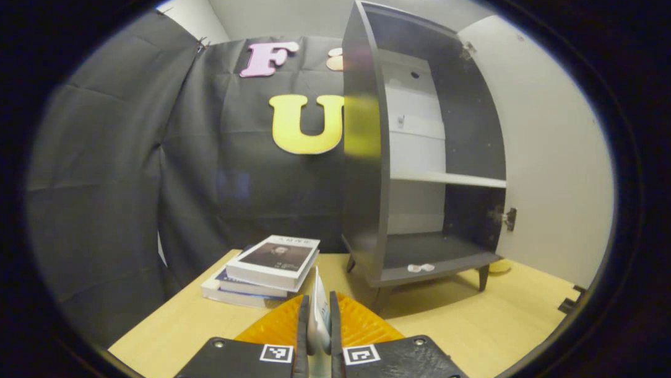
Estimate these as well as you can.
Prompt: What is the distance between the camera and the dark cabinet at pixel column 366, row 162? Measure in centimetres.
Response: 39.5 cm

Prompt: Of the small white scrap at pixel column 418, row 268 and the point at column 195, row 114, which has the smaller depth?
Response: the small white scrap at pixel column 418, row 268

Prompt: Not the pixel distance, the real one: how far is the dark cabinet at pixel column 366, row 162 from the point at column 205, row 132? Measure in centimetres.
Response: 72.2 cm

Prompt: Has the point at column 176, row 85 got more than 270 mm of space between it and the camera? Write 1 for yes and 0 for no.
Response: 1

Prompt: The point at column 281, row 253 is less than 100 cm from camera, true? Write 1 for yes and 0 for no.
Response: 1

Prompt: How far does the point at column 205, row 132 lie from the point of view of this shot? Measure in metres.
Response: 0.693 m

